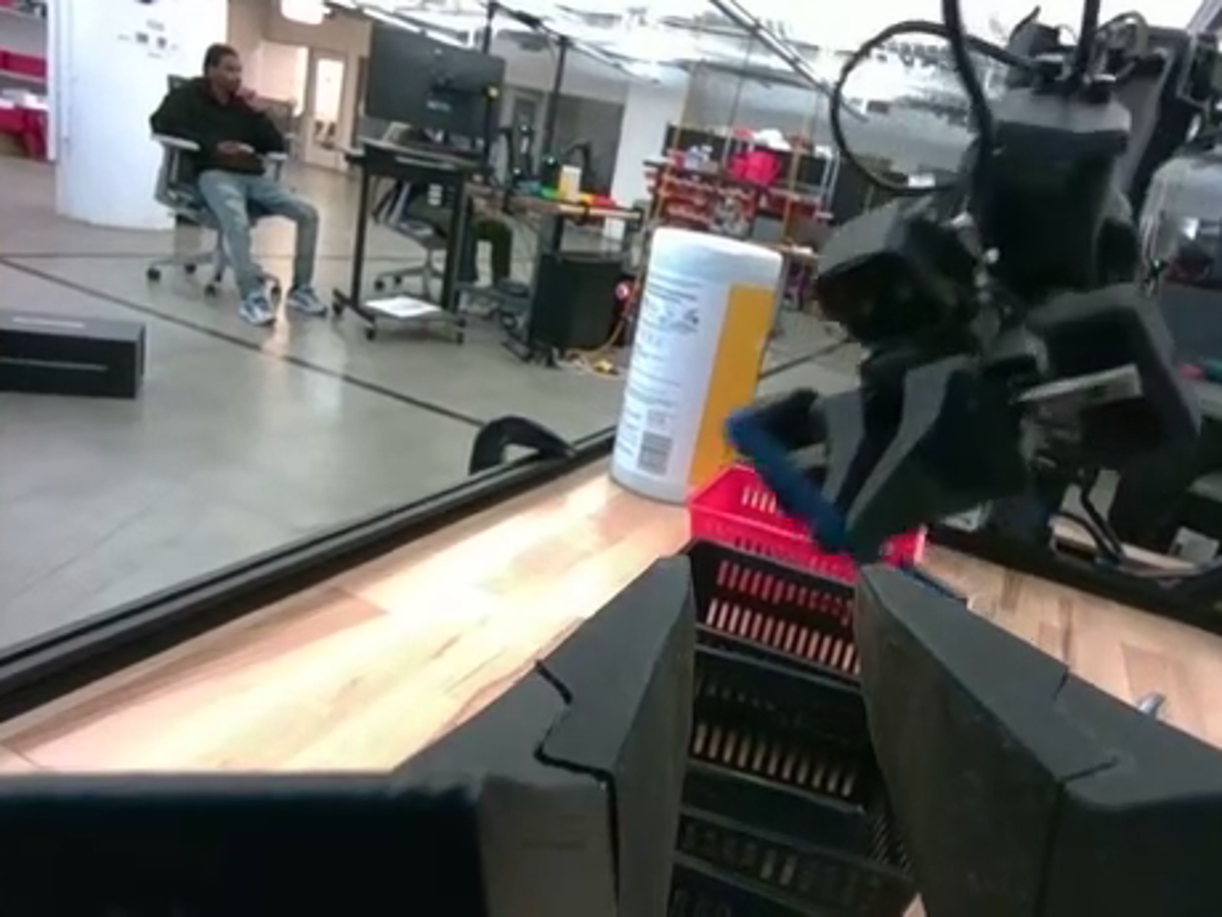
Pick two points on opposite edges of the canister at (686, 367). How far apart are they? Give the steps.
Physical span ≈ 9.9 cm
Edges: (631, 358), (756, 380)
Span in the image = sqrt((756 - 631)^2 + (380 - 358)^2) = 127 px
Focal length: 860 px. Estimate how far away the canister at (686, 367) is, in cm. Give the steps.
Distance = focal length * physical span / span in the image = 860 * 9.9 / 127 = 67.0 cm
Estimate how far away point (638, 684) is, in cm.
7.2
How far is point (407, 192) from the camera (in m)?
3.622
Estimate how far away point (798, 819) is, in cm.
33.9
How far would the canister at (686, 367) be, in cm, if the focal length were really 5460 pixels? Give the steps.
Distance = focal length * physical span / span in the image = 5460 * 9.9 / 127 = 425.6 cm
